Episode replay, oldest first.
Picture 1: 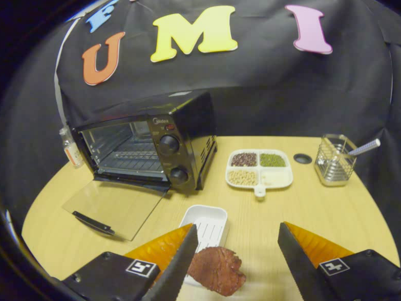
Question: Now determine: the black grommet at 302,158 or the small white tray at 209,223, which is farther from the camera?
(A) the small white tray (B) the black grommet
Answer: (B)

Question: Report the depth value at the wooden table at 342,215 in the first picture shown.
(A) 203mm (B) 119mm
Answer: (A)

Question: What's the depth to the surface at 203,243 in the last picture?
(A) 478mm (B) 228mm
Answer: (B)

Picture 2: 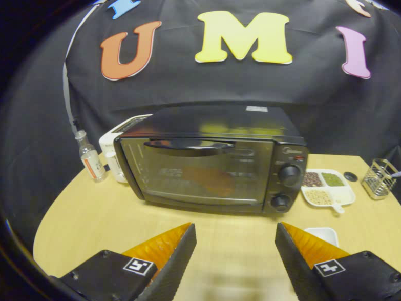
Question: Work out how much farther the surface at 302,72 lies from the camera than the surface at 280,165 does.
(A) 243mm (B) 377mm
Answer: (A)

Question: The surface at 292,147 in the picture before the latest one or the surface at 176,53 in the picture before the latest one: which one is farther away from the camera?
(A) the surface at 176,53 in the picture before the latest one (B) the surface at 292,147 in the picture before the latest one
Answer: (A)

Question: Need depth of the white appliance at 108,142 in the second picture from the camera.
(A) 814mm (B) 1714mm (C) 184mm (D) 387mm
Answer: (D)

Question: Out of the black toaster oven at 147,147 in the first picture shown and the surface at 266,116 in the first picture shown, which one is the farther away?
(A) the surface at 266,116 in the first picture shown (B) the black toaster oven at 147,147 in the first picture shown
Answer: (A)

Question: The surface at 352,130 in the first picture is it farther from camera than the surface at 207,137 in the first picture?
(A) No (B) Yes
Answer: (B)

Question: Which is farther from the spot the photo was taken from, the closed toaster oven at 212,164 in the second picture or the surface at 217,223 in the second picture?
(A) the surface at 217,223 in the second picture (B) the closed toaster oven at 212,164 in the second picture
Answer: (A)

